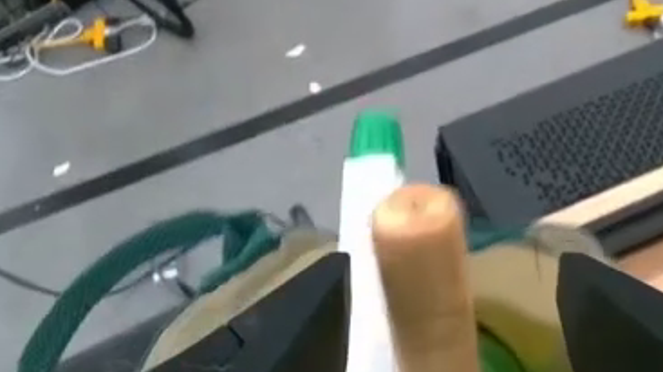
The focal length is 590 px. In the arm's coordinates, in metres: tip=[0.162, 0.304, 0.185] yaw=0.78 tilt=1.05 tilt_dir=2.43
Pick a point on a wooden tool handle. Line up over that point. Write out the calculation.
Wooden tool handle: pixel (420, 324)
Going straight down, the gripper lands at: (460, 284)
Error right in the picture ≈ -0.008 m
Error up in the picture ≈ -0.006 m
Picture right, in the arm's axes = (cos(yaw), sin(yaw)) = (cos(0.78), sin(0.78)) = (0.711, 0.703)
Picture up, in the arm's axes = (-sin(yaw), cos(yaw)) = (-0.703, 0.711)
Move = error right × picture right + error up × picture up = -0.008 × (0.711, 0.703) + (-0.006) × (-0.703, 0.711) = (-0.001, -0.010) m
New position = tip + move = (0.162, 0.304) + (-0.001, -0.010) = (0.161, 0.294) m
Length of the move = √((-0.001)² + (-0.010)²) = 0.010 m
Lined up before the move (within 0.02 m)? 0.010 < 0.02, so yes
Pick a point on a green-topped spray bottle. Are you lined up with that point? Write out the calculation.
Green-topped spray bottle: pixel (374, 159)
Going straight down, the gripper lands at: (460, 284)
Error right in the picture ≈ -0.021 m
Error up in the picture ≈ 0.052 m
Picture right, in the arm's axes = (cos(yaw), sin(yaw)) = (cos(0.78), sin(0.78)) = (0.711, 0.703)
Picture up, in the arm's axes = (-sin(yaw), cos(yaw)) = (-0.703, 0.711)
Move = error right × picture right + error up × picture up = -0.021 × (0.711, 0.703) + 0.052 × (-0.703, 0.711) = (-0.051, 0.022) m
New position = tip + move = (0.162, 0.304) + (-0.051, 0.022) = (0.111, 0.326) m
Length of the move = √((-0.051)² + 0.022²) = 0.056 m
Lined up (within 0.02 m)? 0.056 ≥ 0.02, so no
